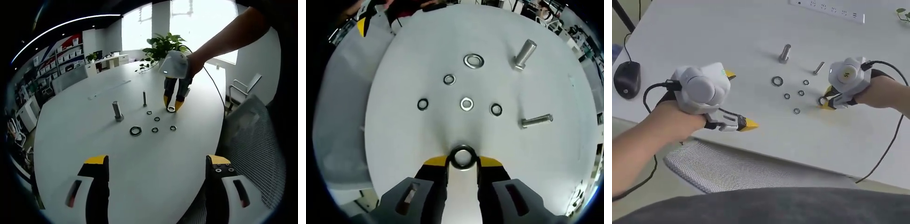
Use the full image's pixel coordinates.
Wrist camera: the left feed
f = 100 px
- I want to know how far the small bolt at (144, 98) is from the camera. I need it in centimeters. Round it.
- 36cm
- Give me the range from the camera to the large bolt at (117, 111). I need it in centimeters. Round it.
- 30cm
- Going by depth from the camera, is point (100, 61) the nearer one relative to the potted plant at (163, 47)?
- no
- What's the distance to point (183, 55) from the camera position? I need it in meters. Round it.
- 0.20m
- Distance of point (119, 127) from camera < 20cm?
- no
